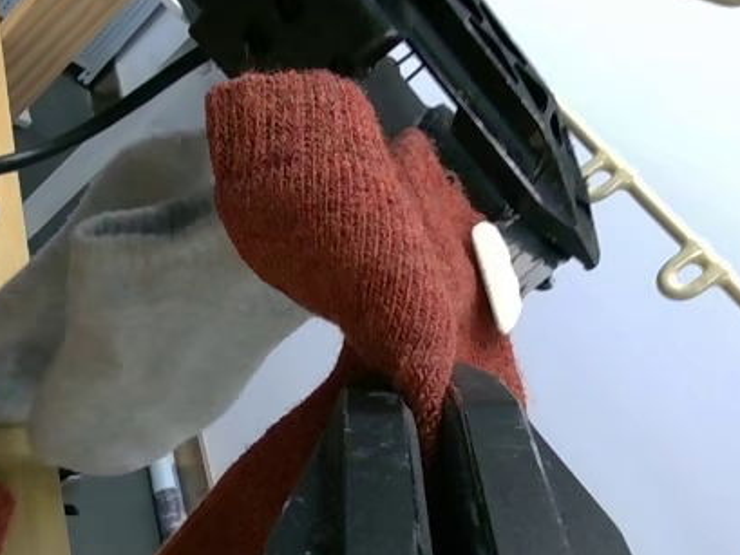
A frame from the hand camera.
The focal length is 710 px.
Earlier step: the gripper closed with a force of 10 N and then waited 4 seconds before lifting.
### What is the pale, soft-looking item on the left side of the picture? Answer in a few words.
A light grey or off-white sock

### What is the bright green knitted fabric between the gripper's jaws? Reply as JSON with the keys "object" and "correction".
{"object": "knitted fabric, likely a sock", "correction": "The fabric is rust-red, not bright green."}

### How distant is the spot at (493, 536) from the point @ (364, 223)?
Around 4.3 cm

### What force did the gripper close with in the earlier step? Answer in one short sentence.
The gripper closed with a force of 10 N.

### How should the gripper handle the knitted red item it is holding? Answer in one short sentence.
Keep a gentle but firm grip and move slowly so the knit doesn't snag or stretch.

